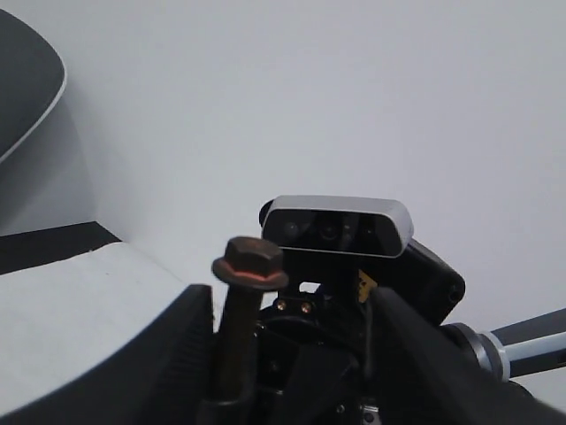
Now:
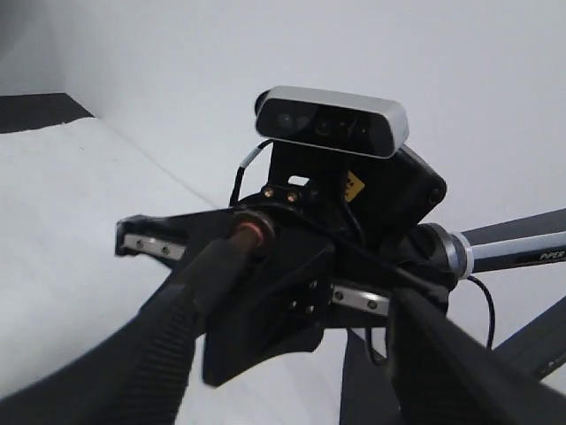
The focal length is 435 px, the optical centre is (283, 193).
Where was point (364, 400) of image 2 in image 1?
out of view
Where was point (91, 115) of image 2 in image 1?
[118, 240]
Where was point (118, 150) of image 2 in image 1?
[142, 272]
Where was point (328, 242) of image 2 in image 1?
moved
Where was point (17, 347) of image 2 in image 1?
out of view
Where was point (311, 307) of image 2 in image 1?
moved
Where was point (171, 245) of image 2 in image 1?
moved
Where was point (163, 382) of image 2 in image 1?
on the gripper
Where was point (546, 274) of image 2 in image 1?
out of view
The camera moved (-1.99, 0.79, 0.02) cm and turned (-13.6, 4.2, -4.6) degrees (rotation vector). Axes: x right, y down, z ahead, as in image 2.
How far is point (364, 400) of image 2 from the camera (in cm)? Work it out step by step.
Same point in image 1: out of view, so can't triangulate
Depth ≈ 62.9 cm
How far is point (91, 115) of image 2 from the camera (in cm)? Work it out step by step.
Same point in image 1: (118, 240)
Lens distortion: small
Without the rotation = (118, 240) rotated by (13.6, -4.2, 4.6) degrees = (80, 121)
Shift in x = 80 - 91 = -11 px
Pixels from centre = 80 - 283 = -203 px
Depth = (focal length × move right - pixels from centre × move ahead) / shift = (435 × (-1.99) - (-203) × 0.02) / (-11) = (-865.65 - (-4.06)) / (-11) = -861.59 / (-11) = 78.3 cm
